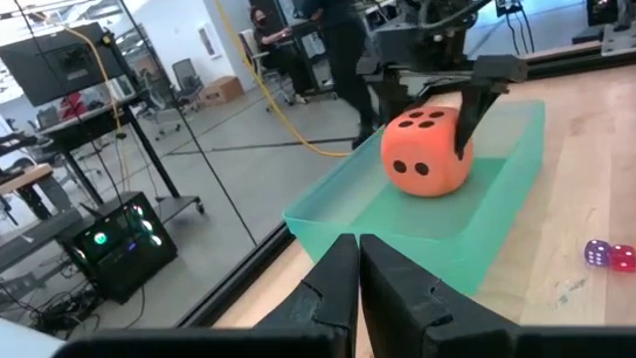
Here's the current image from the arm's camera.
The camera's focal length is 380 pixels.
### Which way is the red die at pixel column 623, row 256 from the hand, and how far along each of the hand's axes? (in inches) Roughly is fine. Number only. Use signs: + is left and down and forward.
(-8, 3, 5)

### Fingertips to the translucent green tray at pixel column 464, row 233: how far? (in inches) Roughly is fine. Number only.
7

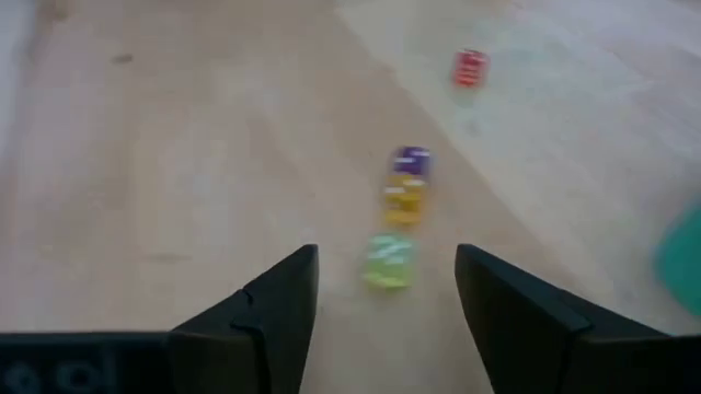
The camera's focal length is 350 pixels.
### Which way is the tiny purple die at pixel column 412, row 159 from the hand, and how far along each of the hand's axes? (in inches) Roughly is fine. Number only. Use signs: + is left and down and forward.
(-1, -1, 2)

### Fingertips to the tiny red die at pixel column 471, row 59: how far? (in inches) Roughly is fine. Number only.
6

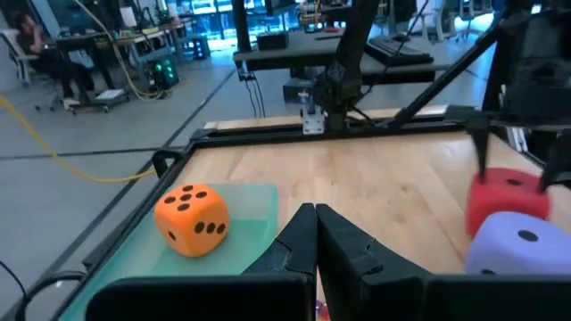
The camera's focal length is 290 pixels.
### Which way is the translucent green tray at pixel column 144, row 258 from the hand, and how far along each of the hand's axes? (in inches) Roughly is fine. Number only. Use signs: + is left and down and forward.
(8, 8, 9)

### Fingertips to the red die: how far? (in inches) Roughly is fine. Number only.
14

